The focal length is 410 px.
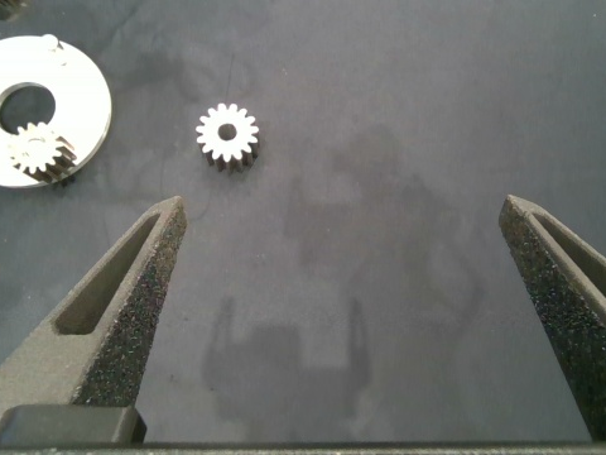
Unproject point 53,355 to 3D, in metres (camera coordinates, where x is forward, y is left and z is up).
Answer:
(0.073, 0.044, -0.023)

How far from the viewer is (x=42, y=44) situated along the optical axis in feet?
1.19

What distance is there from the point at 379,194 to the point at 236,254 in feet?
0.44

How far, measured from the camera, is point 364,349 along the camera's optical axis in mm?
334

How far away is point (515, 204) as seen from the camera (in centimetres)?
11.7

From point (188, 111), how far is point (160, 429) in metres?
0.26

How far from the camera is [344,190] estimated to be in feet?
1.19

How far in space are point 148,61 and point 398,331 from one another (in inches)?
12.86

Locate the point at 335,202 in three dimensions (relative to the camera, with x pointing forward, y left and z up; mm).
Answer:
(359, -28, 21)

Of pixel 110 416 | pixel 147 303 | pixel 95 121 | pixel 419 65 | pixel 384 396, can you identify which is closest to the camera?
pixel 110 416

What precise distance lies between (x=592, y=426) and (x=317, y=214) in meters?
0.28

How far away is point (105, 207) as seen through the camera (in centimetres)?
34.3

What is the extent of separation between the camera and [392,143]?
37.4 centimetres

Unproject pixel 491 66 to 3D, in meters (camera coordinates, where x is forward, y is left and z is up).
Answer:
(0.399, -0.185, 0.158)

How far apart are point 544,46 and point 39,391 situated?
49.4 cm

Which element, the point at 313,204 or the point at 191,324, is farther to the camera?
the point at 313,204

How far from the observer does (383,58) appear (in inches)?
15.45

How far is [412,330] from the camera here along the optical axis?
1.116ft

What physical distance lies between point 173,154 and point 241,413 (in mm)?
222

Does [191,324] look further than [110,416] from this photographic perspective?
Yes

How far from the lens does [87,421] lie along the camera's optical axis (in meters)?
0.06

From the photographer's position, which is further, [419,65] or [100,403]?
[419,65]

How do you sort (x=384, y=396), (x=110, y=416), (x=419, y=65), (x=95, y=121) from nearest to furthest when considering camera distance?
(x=110, y=416), (x=384, y=396), (x=95, y=121), (x=419, y=65)
